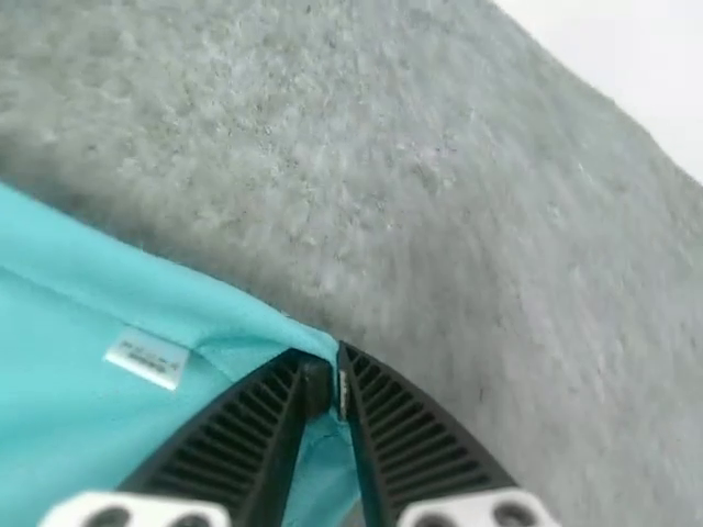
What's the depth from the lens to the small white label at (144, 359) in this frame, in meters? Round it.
0.12
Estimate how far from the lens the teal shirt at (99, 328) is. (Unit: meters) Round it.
0.12
